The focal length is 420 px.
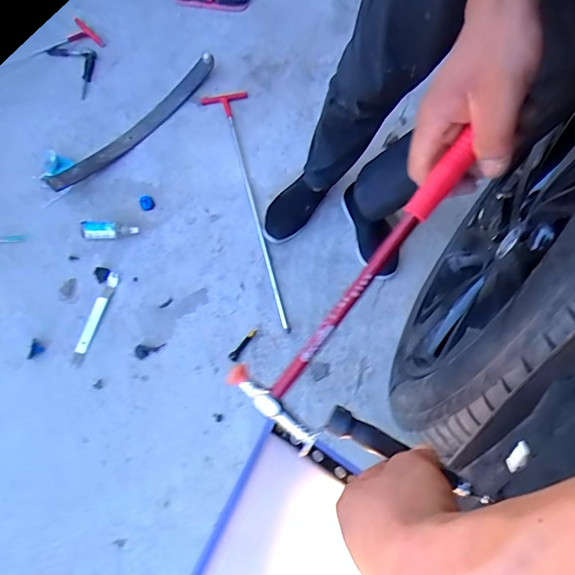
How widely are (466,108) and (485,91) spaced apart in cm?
1.7

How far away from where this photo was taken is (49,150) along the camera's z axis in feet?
3.506

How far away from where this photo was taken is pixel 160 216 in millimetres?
1061

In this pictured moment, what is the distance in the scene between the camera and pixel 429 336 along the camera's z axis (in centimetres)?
74.9

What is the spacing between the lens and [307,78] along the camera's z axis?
1.334m

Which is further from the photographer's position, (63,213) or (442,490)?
(63,213)

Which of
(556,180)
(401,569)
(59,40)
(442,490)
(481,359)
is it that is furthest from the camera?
(59,40)

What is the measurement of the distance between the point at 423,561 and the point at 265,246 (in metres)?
0.912

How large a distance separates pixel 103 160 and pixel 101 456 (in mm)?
737

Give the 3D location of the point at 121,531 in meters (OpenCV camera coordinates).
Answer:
(-0.326, 0.481, 0.824)

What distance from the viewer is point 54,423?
2.916ft

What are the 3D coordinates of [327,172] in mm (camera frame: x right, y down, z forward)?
(89, -257, 931)

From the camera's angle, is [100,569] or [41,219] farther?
[41,219]

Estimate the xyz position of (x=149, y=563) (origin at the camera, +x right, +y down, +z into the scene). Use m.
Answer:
(-0.268, 0.536, 0.813)

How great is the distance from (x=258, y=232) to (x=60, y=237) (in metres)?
0.487

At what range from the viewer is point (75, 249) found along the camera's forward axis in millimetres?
1004

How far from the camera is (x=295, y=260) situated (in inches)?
41.09

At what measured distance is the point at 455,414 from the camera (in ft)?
1.559

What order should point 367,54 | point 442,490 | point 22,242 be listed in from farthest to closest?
point 22,242, point 367,54, point 442,490

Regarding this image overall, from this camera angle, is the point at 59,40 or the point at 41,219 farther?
the point at 59,40

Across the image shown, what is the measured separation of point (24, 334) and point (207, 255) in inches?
17.53

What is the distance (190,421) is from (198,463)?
87 millimetres

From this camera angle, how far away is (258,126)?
3.987 ft
